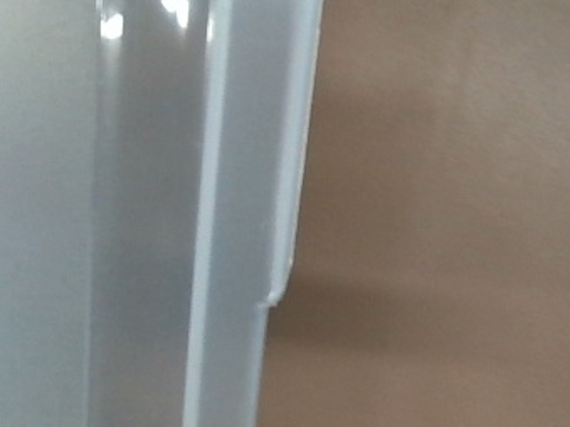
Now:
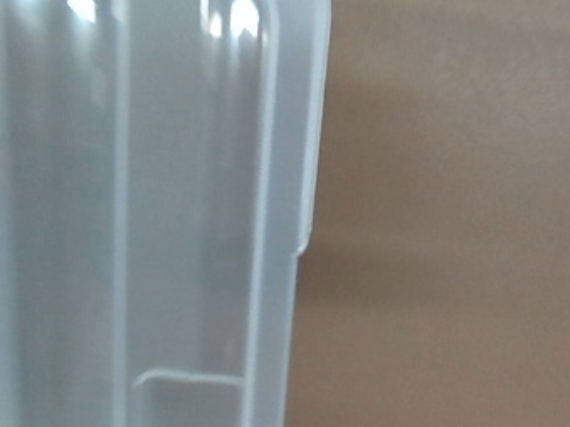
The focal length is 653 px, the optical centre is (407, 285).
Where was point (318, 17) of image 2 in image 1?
moved
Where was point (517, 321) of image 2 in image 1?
out of view
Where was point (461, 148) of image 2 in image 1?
out of view
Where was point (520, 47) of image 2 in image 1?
out of view
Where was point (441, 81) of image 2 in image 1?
out of view
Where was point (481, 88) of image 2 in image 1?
out of view
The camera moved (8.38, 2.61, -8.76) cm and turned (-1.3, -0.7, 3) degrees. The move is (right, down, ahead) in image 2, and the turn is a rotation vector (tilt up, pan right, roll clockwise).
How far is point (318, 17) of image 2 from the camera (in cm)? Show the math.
Match in image 1: it moved, so can't triangulate
Depth ≈ 20.4 cm
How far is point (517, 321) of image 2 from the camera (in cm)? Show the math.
Match in image 1: out of view, so can't triangulate
Depth ≈ 41.5 cm
